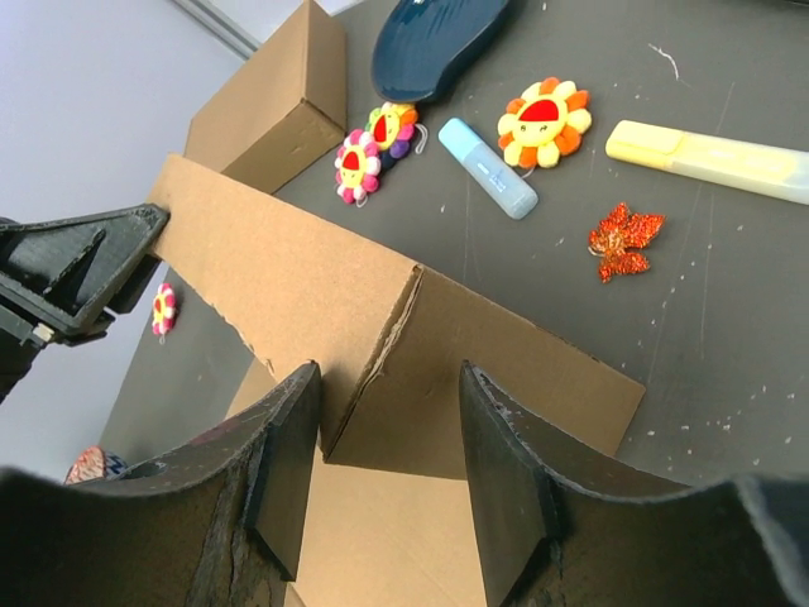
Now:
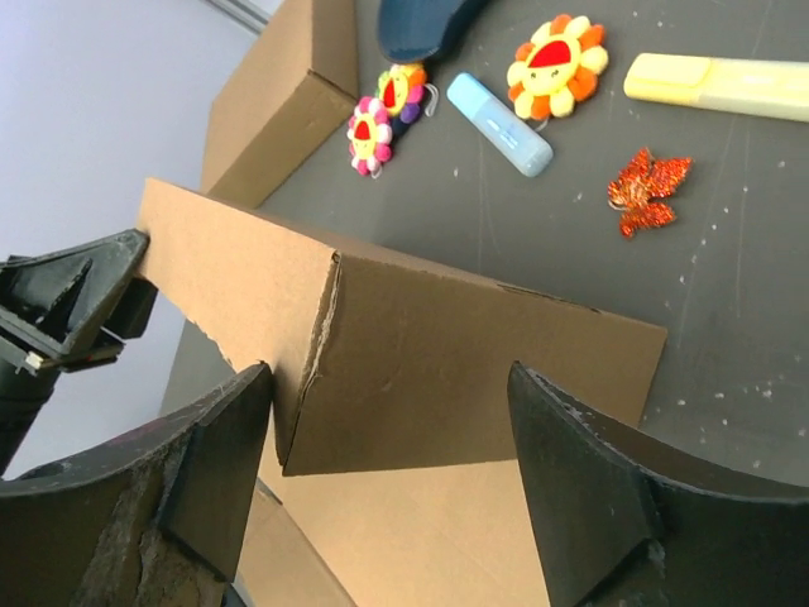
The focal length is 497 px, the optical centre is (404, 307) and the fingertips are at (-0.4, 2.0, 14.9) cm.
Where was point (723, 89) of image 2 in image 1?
[693, 158]
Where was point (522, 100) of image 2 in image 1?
[511, 149]
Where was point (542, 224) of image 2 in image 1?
[525, 263]
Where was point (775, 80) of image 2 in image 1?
[737, 156]
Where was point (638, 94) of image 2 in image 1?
[618, 155]
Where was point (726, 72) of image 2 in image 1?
[695, 145]
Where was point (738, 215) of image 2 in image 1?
[703, 269]
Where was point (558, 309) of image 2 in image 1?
[569, 351]
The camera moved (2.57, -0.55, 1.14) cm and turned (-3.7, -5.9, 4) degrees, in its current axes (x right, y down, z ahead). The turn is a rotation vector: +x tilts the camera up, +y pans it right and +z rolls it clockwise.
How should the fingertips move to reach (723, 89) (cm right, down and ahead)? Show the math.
In image 1: (693, 158)
Lens distortion: small
Without the rotation = (693, 158) rotated by (3.7, 5.9, -4) degrees = (761, 87)
Disparity in x = 761 - 723 = 38 px
Pixels from centre = 761 - 404 = 357 px
Depth = (focal length · move right - pixels from centre · move ahead) / disparity = (497 · 2.57 - 357 · 1.14) / 38 = (1277.29 - 406.98) / 38 = 870.31 / 38 = 22.9 cm
Right of the camera ≈ 14.9 cm
Down from the camera ≈ -10.3 cm
From the fingertips = (right, down, depth) - fingertips = (14.9, -10.3, 22.9) - (-0.4, 2.0, 14.9) = (15.3, -12.3, 8.0) cm
Would the fingertips close on that exact spot? no
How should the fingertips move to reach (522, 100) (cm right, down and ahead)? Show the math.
In image 1: (511, 149)
Lens distortion: small
Without the rotation = (511, 149) rotated by (3.7, 5.9, -4) degrees = (556, 99)
Disparity in x = 556 - 522 = 34 px
Pixels from centre = 556 - 404 = 152 px
Depth = (focal length · move right - pixels from centre · move ahead) / disparity = (497 · 2.57 - 152 · 1.14) / 34 = (1277.29 - 173.28) / 34 = 1104.01 / 34 = 32.5 cm
Right of the camera = (x - centre x) · depth / focal length = (522 - 404) · 32.5 / 497 = 7.7 cm
Down from the camera = (y - centre y) · depth / focal length = (100 - 307) · 32.5 / 497 = -13.5 cm
From the fingertips = (right, down, depth) - fingertips = (7.7, -13.5, 32.5) - (-0.4, 2.0, 14.9) = (8.1, -15.5, 17.6) cm
Would the fingertips close on that exact spot? no
